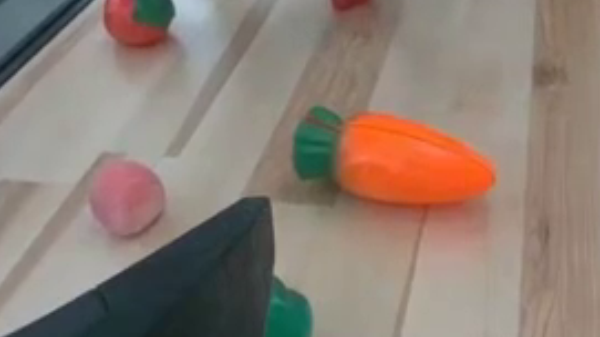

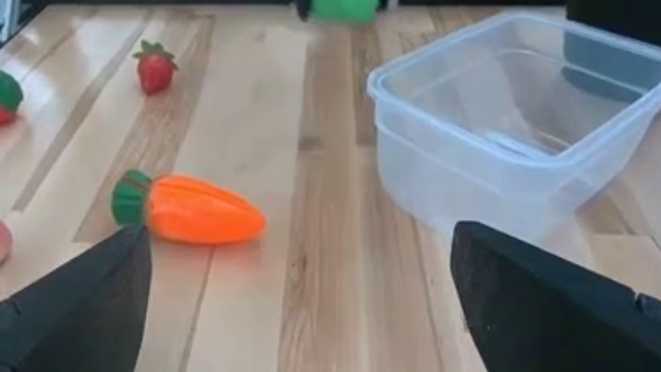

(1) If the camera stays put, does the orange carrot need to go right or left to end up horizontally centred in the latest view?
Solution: right
